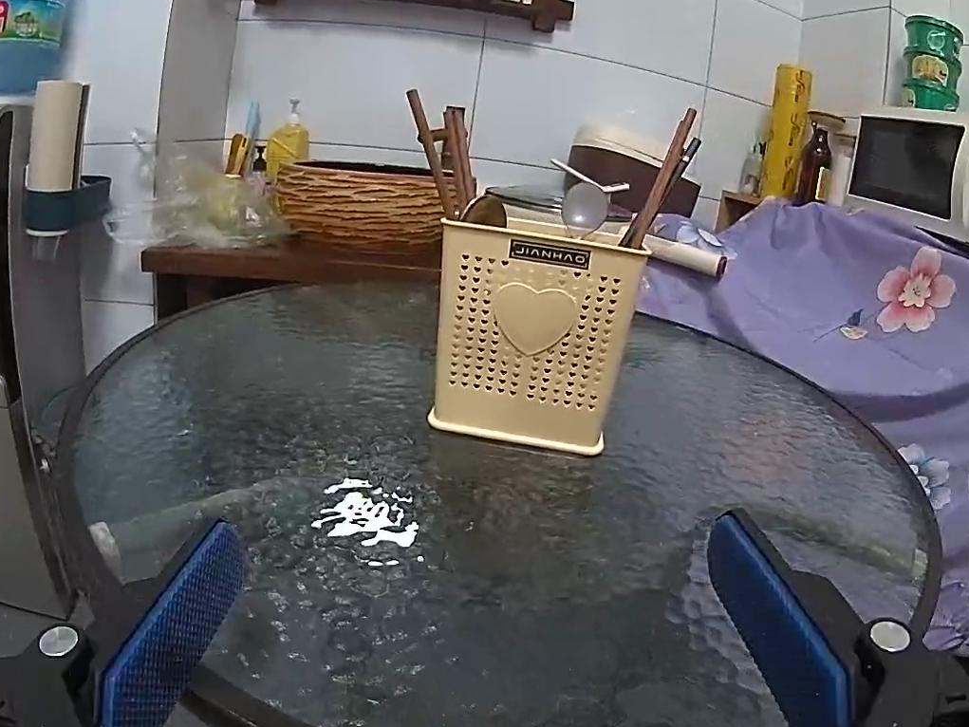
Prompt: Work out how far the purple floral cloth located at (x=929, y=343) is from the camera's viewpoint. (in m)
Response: Around 0.706 m.

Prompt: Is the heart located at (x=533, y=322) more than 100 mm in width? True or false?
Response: False.

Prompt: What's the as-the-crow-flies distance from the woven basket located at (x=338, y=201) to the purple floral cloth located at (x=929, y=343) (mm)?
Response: approx 991 mm

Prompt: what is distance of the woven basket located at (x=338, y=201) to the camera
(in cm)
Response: Maybe 93.5 cm.

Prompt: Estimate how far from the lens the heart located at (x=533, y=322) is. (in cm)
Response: About 39.7 cm.

